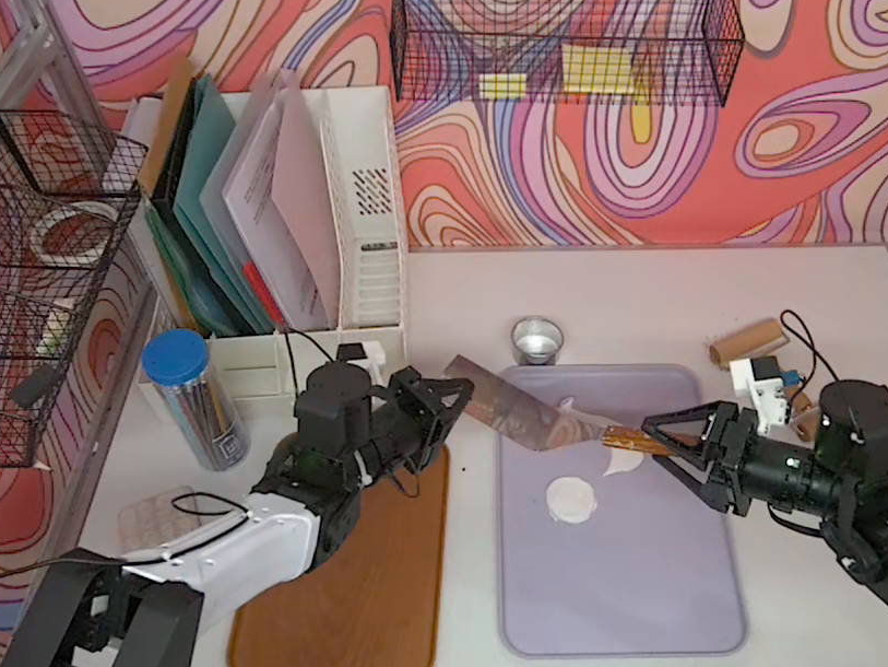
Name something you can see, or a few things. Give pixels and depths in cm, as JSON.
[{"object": "round metal cutter", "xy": [535, 338], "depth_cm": 111.3}, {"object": "yellow sticky note", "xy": [585, 68], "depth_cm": 91.7}, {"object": "blue lid clear jar", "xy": [200, 406], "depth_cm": 89.3}, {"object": "tape roll in basket", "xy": [40, 233], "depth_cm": 87.8}, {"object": "green folder", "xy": [228, 306], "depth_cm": 97.4}, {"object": "white paper folder", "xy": [277, 199], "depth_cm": 85.9}]
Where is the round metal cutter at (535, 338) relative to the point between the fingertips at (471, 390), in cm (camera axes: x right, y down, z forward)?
8.1, -5.4, 24.0
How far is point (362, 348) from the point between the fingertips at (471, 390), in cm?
12.6
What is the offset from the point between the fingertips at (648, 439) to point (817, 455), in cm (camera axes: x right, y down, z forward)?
12.0, -0.2, -11.6
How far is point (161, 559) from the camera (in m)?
0.513
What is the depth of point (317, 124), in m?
1.077
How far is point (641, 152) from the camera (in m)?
1.139
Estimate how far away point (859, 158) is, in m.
1.140
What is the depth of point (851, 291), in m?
1.191
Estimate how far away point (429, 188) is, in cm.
118.6
